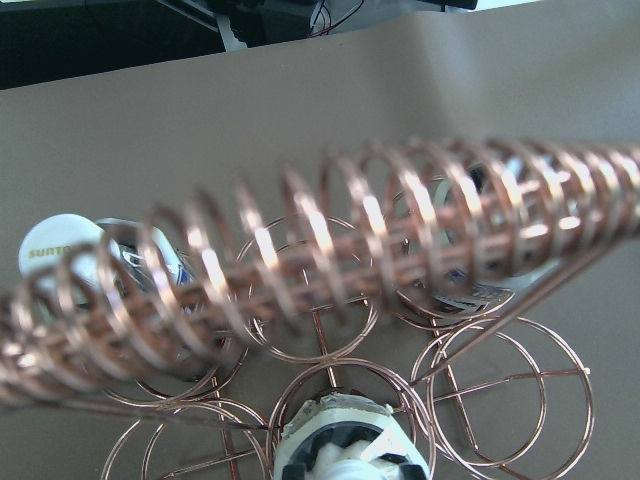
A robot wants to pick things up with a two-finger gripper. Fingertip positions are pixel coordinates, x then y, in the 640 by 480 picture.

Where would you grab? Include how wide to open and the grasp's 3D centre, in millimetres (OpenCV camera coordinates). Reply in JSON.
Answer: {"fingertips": [[556, 388], [599, 372]], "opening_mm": 36, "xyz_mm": [196, 105, 353]}

